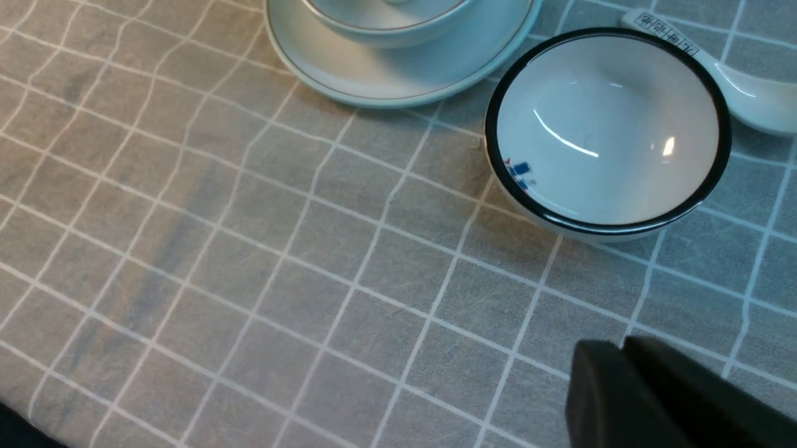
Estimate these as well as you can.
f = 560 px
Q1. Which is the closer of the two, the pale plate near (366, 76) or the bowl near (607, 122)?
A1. the bowl

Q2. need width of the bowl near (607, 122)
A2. 11.5 centimetres

